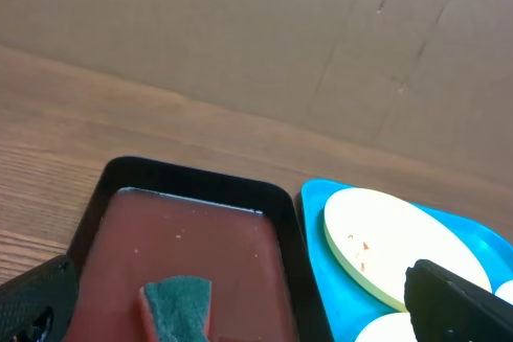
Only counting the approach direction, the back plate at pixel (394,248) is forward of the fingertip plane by 23.5cm.
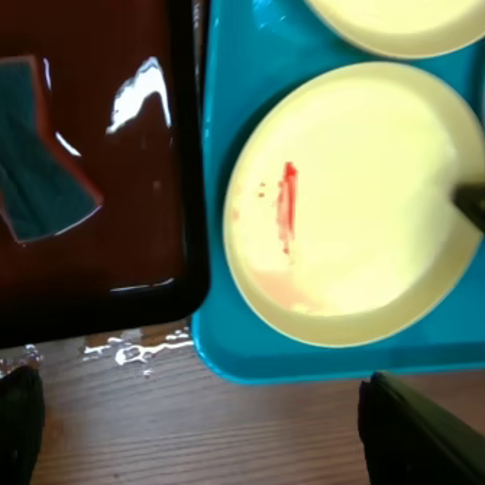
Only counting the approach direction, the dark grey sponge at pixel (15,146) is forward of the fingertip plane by 16.1cm.
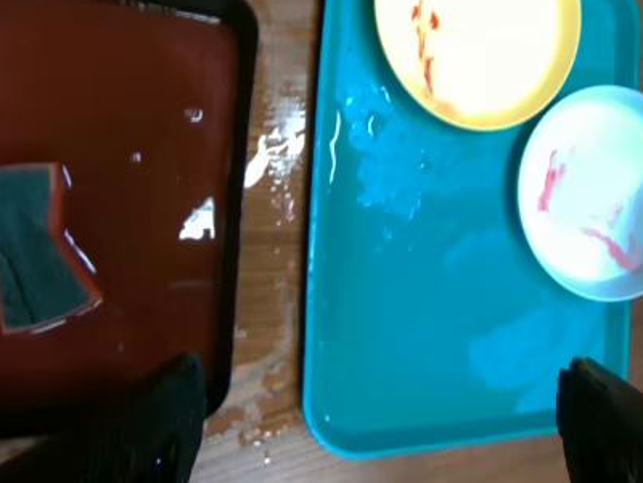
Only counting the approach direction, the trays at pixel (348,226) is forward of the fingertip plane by 27.2cm.
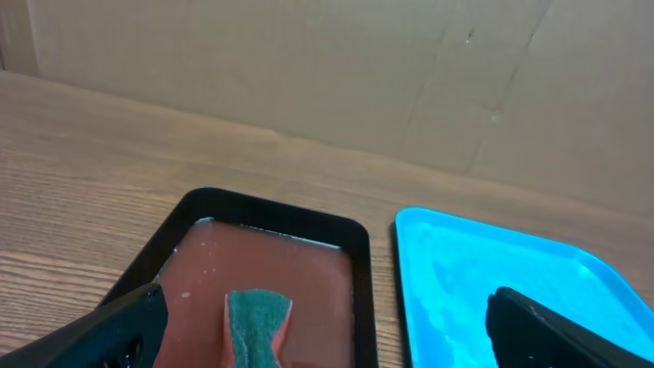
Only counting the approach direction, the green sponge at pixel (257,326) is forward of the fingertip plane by 9.7cm.
